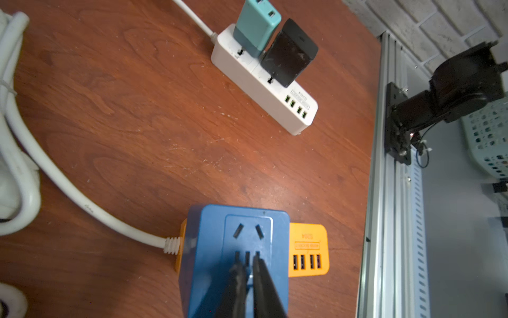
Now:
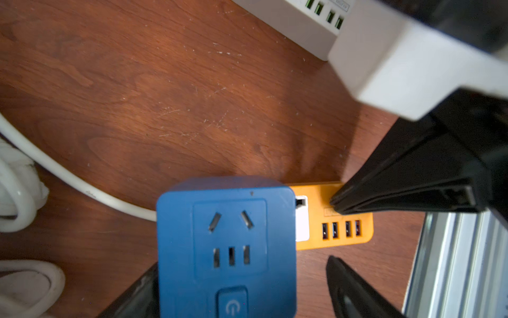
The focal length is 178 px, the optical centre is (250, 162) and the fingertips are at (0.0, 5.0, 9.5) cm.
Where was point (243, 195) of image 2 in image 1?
[258, 214]
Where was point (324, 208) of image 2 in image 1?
[295, 242]
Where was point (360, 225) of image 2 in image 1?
[320, 259]
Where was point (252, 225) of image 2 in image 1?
[262, 237]
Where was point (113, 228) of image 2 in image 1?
[97, 249]
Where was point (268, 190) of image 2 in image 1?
[274, 212]
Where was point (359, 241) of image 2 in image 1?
[319, 273]
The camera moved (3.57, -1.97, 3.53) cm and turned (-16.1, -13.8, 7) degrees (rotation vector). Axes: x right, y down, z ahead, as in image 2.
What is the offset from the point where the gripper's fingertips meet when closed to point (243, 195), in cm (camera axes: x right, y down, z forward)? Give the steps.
Match in image 1: (258, 214)
Lens distortion: small
With the camera's turn undone = (258, 214) rotated by (16.1, 13.8, -7) degrees = (305, 160)
Parallax in x = 305 − 243 = 62 px
Pixels from centre = 305 − 250 = 55 px
Depth = (focal length × move right − pixels from centre × move ahead) / parallax = (178 × 3.57 − 55 × 3.53) / 62 = (635.46 − 194.15) / 62 = 441.31 / 62 = 7.1 cm
Right of the camera = (x − centre x) × depth / focal length = (243 − 250) × 7.1 / 178 = -0.3 cm
Down from the camera = (y − centre y) × depth / focal length = (195 − 162) × 7.1 / 178 = 1.3 cm
Offset = (right, down, depth) − fingertips = (-0.3, 1.3, 7.1) − (0.0, 5.0, 9.5) = (-0.3, -3.7, -2.4) cm
Is that point where the fingertips would close? no
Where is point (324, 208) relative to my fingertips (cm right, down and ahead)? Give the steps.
Match in image 1: (295, 242)
Lens distortion: small, but non-square pixels can throw off triangulation
Estimated depth ≈ 15.2 cm
Right of the camera ≈ 6.3 cm
Down from the camera ≈ 3.7 cm
Offset = (right, down, depth) − fingertips = (6.3, 3.7, 15.2) − (0.0, 5.0, 9.5) = (6.3, -1.3, 5.7) cm
Is that point where the fingertips would close? no
